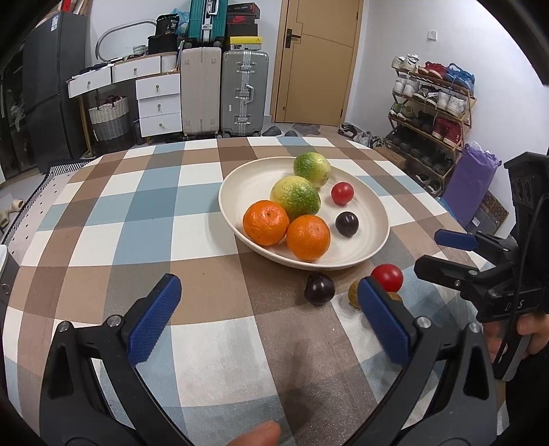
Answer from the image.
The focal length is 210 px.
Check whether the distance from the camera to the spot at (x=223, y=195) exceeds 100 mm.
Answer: yes
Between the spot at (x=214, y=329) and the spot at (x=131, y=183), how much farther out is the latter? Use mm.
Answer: roughly 134 mm
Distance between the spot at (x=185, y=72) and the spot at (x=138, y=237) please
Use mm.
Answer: roughly 1490 mm
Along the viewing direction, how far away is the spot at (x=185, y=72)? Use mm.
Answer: roughly 1168 mm
